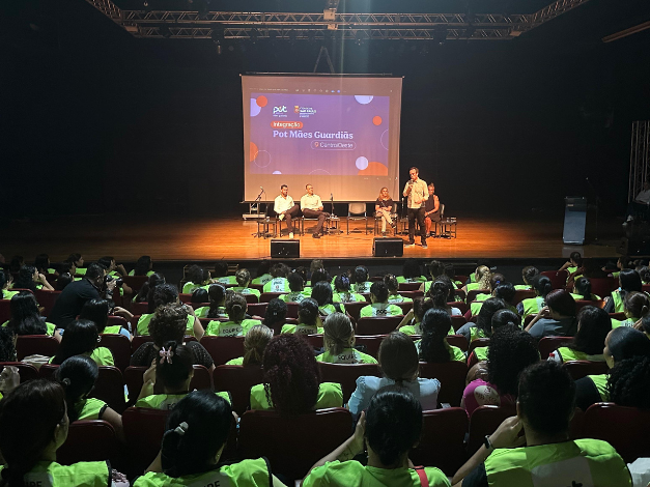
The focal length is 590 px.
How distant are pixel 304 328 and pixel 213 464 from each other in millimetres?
2275

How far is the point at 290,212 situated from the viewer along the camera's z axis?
38.2 ft

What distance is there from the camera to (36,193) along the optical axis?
1445 centimetres

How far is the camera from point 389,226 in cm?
1224

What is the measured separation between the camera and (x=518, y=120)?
1527cm

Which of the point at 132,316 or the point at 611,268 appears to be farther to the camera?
the point at 611,268

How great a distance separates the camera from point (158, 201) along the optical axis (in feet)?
49.7

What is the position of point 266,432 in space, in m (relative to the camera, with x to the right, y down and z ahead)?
(-0.22, 0.73, 2.30)

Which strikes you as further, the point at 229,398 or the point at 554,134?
the point at 554,134

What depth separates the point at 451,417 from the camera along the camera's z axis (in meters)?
2.33

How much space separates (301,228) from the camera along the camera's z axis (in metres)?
12.0

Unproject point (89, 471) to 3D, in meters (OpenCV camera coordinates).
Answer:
(-0.68, 0.66, 1.72)

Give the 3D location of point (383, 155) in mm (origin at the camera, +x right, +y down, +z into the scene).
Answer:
(1267, -1911, 12979)

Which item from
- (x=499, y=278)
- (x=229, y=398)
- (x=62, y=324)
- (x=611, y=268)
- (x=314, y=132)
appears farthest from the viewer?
(x=314, y=132)

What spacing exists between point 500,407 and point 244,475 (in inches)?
45.4

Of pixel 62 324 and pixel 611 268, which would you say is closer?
pixel 62 324

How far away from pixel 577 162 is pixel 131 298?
13.0m

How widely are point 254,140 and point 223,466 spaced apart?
37.6 ft

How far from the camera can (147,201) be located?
15148 mm

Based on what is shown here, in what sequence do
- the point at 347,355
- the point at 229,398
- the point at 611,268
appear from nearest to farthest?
the point at 229,398, the point at 347,355, the point at 611,268

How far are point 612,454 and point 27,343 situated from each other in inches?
133

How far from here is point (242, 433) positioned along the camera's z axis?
2302mm

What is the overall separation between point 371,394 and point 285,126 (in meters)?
10.7
